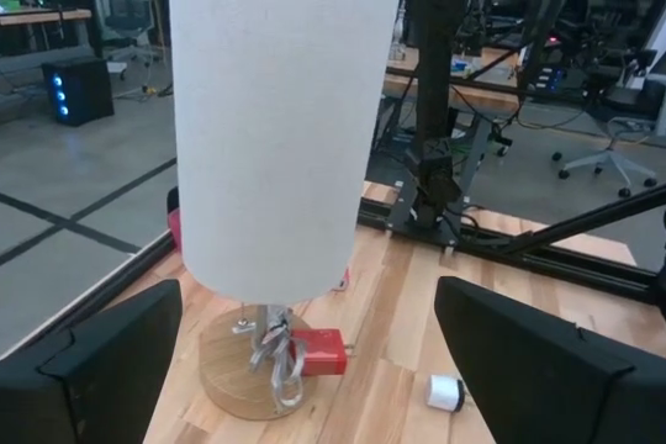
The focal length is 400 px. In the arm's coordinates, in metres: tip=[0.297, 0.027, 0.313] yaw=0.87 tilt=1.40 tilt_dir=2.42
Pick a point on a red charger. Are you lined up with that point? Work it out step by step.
Red charger: at (326, 350)
Where the gripper would land if it went straight down: below the picture
Error right in the picture ≈ 0.059 m
Error up in the picture ≈ 0.223 m
Picture right, in the arm's axes = (cos(yaw), sin(yaw)) = (cos(0.87), sin(0.87)) = (0.645, 0.764)
Picture up, in the arm's axes = (-sin(yaw), cos(yaw)) = (-0.764, 0.645)
Move = error right × picture right + error up × picture up = 0.059 × (0.645, 0.764) + 0.223 × (-0.764, 0.645) = (-0.132, 0.189) m
Goal = tip + move = (0.297, 0.027) + (-0.132, 0.189) = (0.165, 0.216) m
Length of the move = √((-0.132)² + 0.189²) = 0.231 m
Lined up (within 0.02 m)? 0.231 ≥ 0.02, so no
